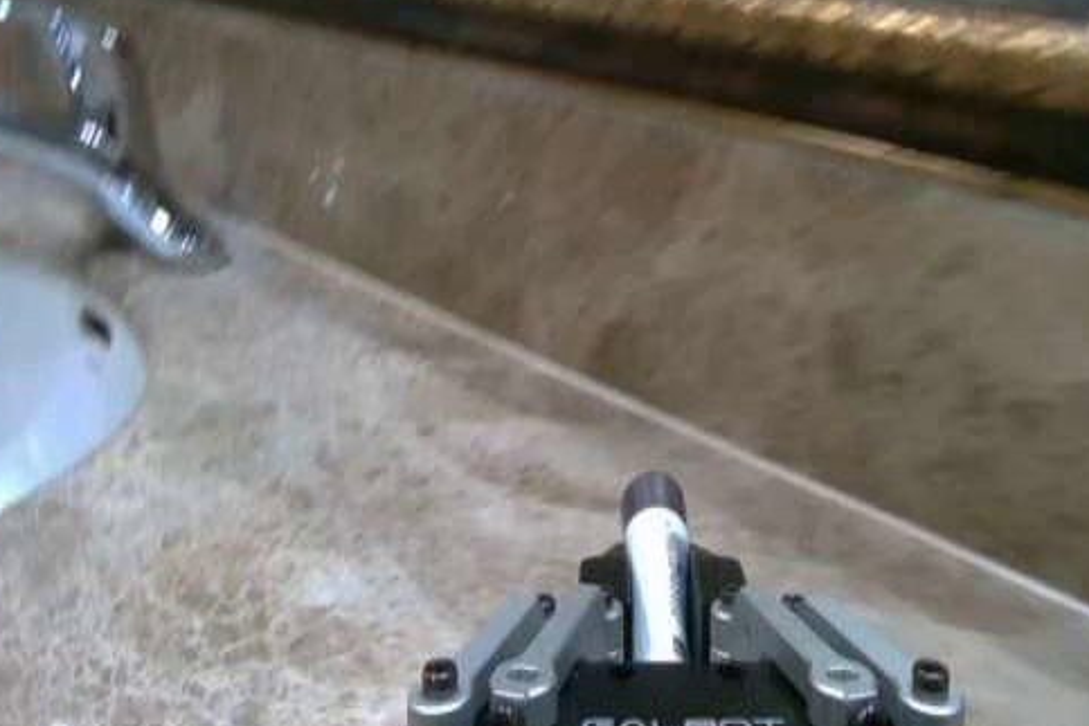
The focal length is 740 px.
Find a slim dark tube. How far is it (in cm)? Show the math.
Position in the image: (655, 578)
Opposite edges: (625, 570), (690, 565)
Span in the image = √((690 - 625)² + (570 - 565)²) = 65 px
Actual span ≈ 1.7 cm
Depth = focal length · actual span / span in the image = 740 · 1.7 / 65 = 19.4 cm
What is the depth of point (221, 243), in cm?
53.4
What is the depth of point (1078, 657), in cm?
29.2
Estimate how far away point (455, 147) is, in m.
0.458
